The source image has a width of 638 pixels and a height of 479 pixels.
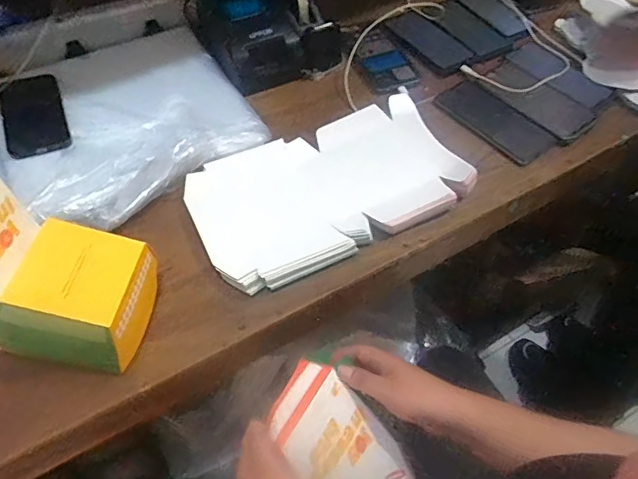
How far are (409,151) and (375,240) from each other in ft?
0.45

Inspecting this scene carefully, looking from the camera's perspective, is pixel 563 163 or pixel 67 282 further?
pixel 563 163

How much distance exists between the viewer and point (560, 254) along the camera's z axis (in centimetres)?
96.8

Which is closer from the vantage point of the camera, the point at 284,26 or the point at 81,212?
the point at 81,212

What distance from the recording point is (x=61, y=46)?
693mm

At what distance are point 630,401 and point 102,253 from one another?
124.5 centimetres

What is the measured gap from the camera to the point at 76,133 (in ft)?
2.08

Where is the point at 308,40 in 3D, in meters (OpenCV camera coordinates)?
(-0.015, -0.296, 0.724)

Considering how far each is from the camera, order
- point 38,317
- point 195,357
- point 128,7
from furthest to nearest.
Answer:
point 128,7 > point 195,357 > point 38,317

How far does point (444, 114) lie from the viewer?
2.234 feet

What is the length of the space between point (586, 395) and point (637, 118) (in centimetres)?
77.7

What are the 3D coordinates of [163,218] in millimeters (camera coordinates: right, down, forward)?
(-180, -25, 563)

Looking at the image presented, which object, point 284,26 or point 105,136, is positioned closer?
point 105,136

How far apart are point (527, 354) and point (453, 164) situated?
82.1 cm

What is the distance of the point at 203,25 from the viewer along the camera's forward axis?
71.3cm

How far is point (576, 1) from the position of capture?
79.9 cm

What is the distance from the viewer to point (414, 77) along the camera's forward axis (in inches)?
28.65

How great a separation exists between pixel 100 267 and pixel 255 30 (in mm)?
447

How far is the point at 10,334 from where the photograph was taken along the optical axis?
41.2 cm

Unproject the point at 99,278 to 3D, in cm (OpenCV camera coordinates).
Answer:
(-19.4, 3.4, 43.0)

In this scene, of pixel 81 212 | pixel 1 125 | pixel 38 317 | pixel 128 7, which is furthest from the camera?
pixel 128 7

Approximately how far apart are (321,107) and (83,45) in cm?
35.5

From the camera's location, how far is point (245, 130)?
25.05 inches
